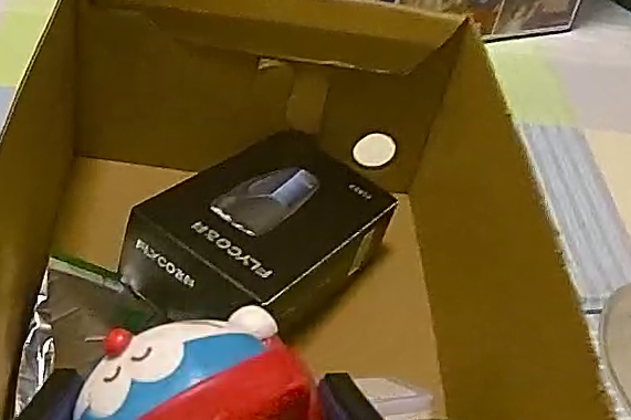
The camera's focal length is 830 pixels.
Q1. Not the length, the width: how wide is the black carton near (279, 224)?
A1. Roughly 9.0cm.

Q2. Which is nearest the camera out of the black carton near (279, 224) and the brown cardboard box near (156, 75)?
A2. The black carton.

